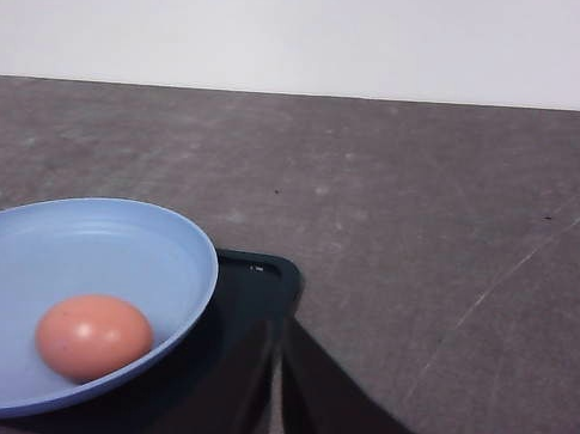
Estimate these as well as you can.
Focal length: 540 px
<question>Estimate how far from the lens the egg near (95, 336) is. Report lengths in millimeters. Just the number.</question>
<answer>263</answer>
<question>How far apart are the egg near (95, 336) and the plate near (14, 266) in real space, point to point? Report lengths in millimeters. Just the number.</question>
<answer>136</answer>
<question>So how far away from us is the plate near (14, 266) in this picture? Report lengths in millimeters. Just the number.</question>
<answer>362</answer>
